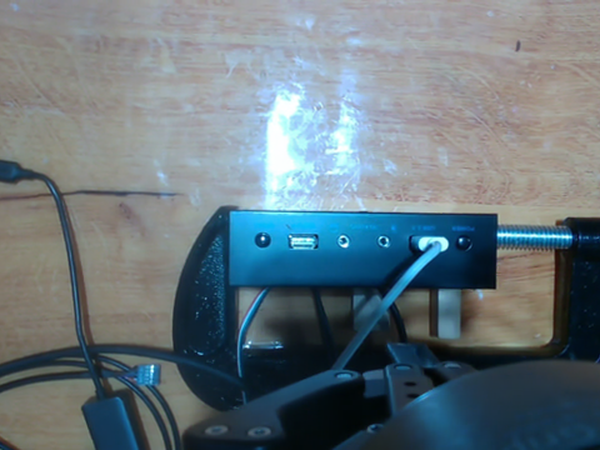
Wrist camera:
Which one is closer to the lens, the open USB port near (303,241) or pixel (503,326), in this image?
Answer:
open USB port near (303,241)
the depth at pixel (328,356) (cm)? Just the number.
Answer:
38.1
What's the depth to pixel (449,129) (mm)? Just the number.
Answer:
390
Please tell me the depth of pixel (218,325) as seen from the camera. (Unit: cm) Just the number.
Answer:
37.4
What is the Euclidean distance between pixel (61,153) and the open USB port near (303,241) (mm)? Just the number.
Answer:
189
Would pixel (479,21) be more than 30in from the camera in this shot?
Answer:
nope
